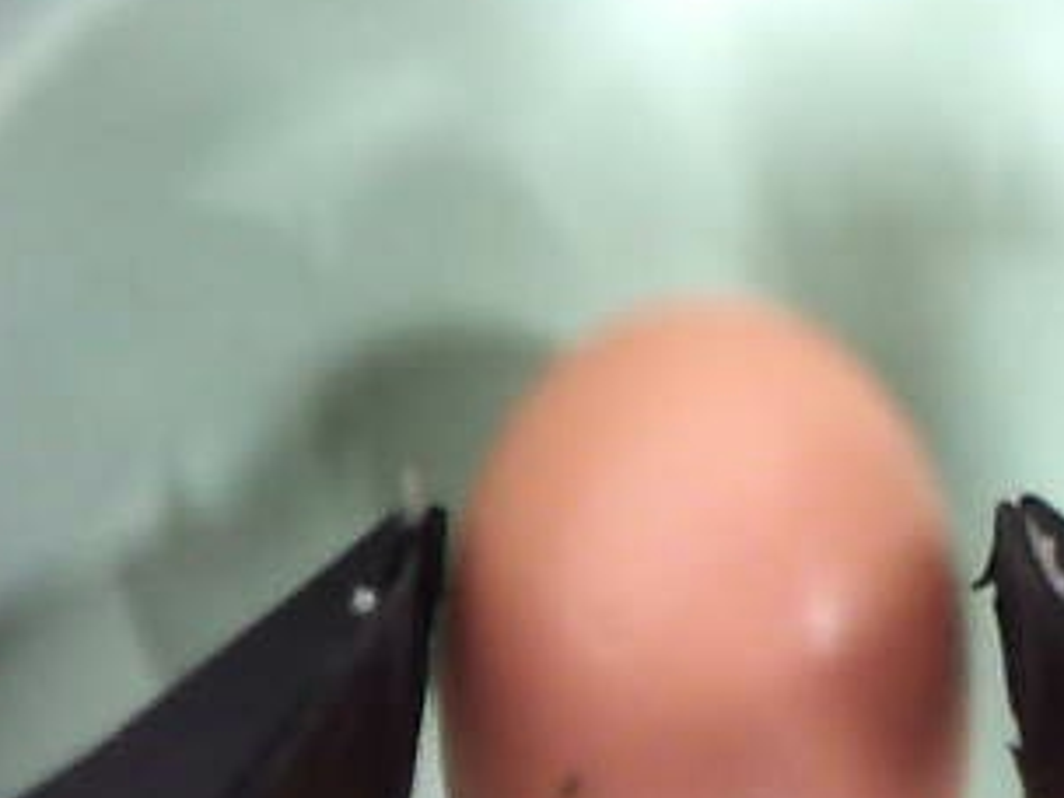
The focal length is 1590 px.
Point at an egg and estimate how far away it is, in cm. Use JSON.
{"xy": [701, 652], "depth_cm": 9.6}
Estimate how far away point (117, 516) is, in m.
0.130
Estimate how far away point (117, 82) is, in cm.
11.5
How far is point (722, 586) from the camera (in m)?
0.098
